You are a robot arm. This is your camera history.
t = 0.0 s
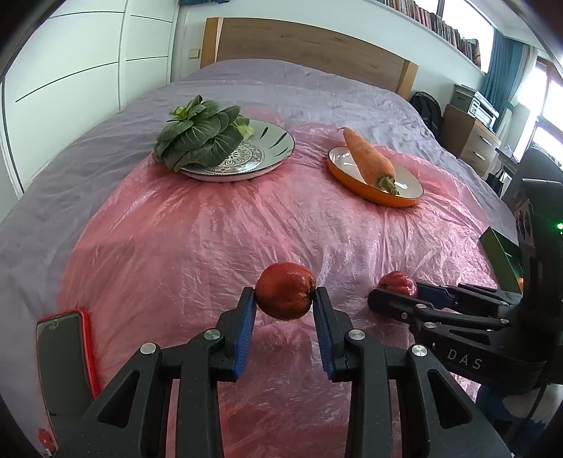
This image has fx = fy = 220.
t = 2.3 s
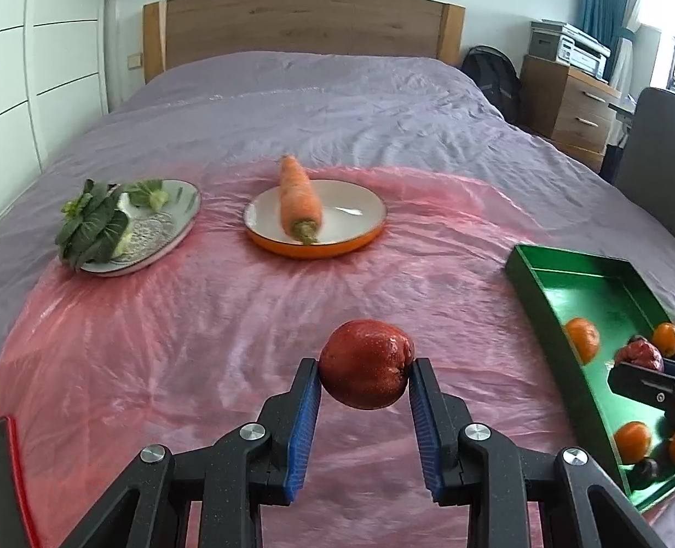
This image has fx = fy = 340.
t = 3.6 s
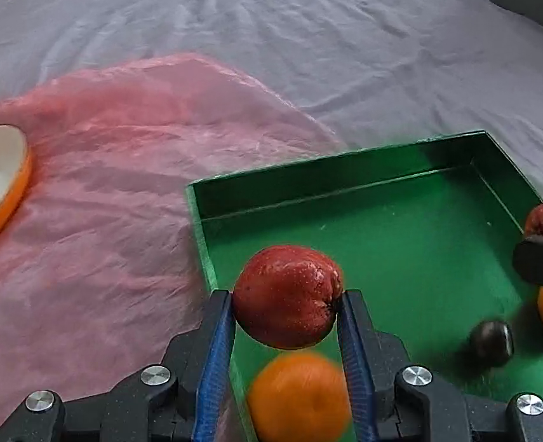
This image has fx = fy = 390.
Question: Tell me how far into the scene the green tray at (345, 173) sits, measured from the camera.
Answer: approximately 24.6 cm

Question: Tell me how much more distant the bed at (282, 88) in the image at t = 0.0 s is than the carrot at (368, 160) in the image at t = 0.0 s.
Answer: approximately 45.5 cm

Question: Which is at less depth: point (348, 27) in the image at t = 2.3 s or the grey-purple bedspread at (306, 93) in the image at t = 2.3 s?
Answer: the grey-purple bedspread at (306, 93) in the image at t = 2.3 s

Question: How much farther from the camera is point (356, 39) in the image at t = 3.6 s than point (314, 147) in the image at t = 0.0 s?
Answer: 5.5 cm

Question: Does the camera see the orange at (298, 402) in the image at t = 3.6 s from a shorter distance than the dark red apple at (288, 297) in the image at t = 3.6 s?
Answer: no

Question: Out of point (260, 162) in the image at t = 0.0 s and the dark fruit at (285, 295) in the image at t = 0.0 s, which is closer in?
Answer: the dark fruit at (285, 295) in the image at t = 0.0 s

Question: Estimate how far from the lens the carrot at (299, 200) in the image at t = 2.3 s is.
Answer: approximately 35.8 cm

